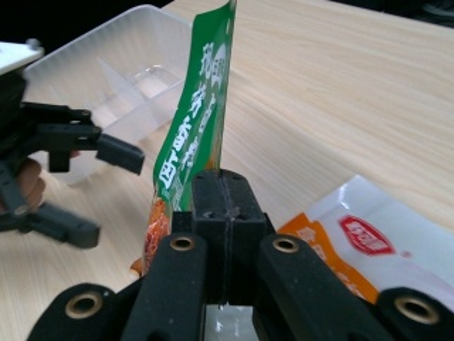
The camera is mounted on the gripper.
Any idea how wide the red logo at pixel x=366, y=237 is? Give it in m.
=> 0.021
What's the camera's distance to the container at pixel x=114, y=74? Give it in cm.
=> 39.9
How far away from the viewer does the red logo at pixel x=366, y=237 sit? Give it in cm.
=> 22.6
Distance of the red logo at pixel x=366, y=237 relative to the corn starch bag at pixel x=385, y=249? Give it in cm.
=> 1.8
